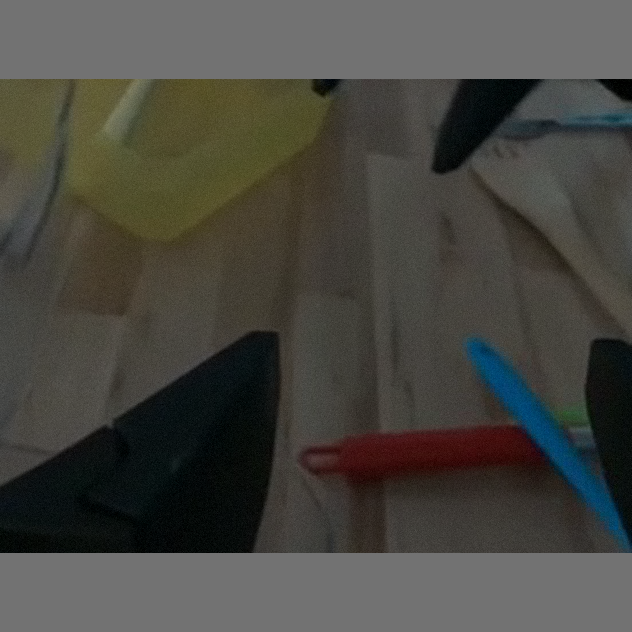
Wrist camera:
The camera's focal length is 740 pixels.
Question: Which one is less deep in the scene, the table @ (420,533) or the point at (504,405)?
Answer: It looks like the table @ (420,533) is nearer.

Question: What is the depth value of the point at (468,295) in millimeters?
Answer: It's 450 mm away.

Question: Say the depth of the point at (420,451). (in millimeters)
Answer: 354 mm.

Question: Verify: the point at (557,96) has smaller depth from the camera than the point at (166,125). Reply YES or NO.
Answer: NO

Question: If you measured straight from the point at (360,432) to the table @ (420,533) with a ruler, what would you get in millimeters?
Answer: Best guess: 57 mm.

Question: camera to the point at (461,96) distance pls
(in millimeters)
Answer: The camera is 219 mm from the point at (461,96).

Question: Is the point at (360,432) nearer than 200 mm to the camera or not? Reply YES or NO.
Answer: NO

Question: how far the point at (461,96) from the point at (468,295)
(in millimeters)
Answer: I get 242 mm.

